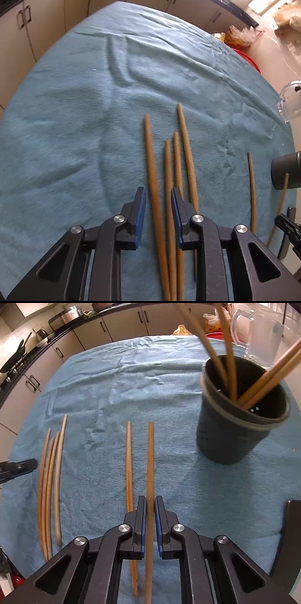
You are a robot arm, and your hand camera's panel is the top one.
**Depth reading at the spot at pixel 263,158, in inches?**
8.6

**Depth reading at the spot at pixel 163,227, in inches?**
5.3

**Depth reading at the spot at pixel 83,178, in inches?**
4.8

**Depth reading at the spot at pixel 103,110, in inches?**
5.7

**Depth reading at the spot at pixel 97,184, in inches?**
5.0

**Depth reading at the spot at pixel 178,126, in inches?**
6.6

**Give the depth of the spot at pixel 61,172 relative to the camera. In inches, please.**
4.6

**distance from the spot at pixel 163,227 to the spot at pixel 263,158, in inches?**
9.2

